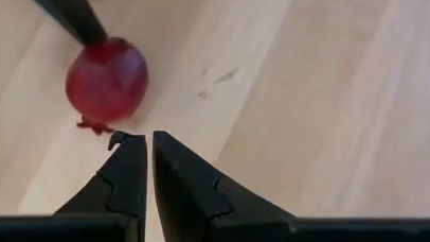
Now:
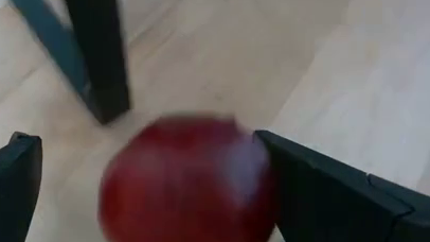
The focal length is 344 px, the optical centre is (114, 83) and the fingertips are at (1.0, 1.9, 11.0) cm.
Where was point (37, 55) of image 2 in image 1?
[39, 12]
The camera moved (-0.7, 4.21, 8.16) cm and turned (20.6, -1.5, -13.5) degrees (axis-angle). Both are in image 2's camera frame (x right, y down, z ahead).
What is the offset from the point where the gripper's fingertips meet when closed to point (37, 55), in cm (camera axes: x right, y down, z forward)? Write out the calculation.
Match in image 1: (39, 12)
Lens distortion: small
Corrected for the turn = (39, 12) rotated by (-20.6, 1.5, 13.5) degrees = (53, 122)
Disparity in y = 122 − 55 = 67 px
Pixels from centre = 122 − 83 = 39 px
Depth = (focal length × move down − pixels from centre × move ahead) ÷ disparity = (344 × 4.21 − 39 × 8.16) ÷ 67 = (1448.24 − 318.24) ÷ 67 = 1130 ÷ 67 = 16.9 cm
Right of the camera = (x − centre x) × depth ÷ focal length = (37 − 114) × 16.9 ÷ 344 = -3.8 cm
Down from the camera = (y − centre y) × depth ÷ focal length = (55 − 83) × 16.9 ÷ 344 = -1.4 cm
From the fingertips = (right, down, depth) − fingertips = (-3.8, -1.4, 16.9) − (1.0, 1.9, 11.0) = (-4.8, -3.3, 5.9) cm
Is that point where the fingertips would close? no
